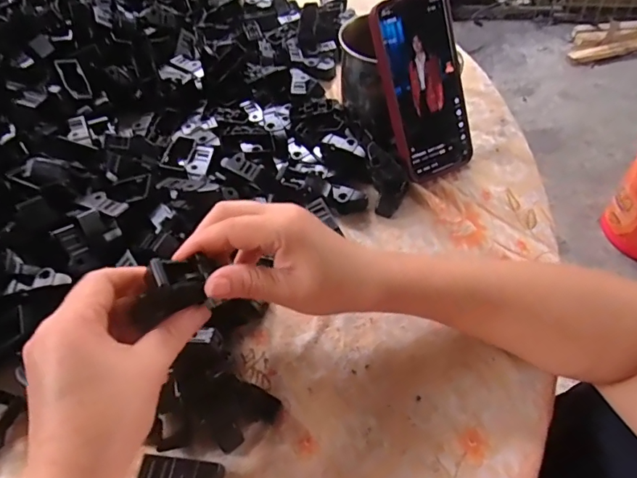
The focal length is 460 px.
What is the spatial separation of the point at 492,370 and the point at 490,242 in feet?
0.369

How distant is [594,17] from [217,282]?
67.90 inches

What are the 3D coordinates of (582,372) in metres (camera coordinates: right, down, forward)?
(0.176, 0.089, 0.303)

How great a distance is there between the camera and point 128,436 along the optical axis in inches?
8.64

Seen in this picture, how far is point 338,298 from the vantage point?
0.905 feet

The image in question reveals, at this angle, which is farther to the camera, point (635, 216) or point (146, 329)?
point (635, 216)

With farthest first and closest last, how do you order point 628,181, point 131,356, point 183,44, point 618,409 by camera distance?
point 628,181 > point 183,44 > point 618,409 > point 131,356

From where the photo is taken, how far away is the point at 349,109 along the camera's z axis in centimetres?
47.3

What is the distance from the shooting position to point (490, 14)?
5.541ft

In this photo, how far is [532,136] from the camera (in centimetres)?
140.8

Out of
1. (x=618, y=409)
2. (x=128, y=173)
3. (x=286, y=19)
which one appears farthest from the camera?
(x=286, y=19)

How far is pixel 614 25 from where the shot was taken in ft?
4.737

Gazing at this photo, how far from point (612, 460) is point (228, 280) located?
0.301 m

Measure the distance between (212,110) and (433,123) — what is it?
227mm

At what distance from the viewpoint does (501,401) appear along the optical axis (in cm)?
31.5

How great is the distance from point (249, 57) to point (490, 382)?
405mm

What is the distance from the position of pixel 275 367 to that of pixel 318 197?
14.9 centimetres

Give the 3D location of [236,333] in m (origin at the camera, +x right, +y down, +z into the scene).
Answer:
(-0.062, 0.072, 0.349)

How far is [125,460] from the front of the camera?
21.5 centimetres

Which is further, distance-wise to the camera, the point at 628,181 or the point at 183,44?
the point at 628,181

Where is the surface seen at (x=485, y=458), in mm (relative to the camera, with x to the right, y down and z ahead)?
(108, 141, 294)

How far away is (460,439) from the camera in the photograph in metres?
0.301

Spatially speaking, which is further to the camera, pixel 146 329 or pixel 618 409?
pixel 618 409
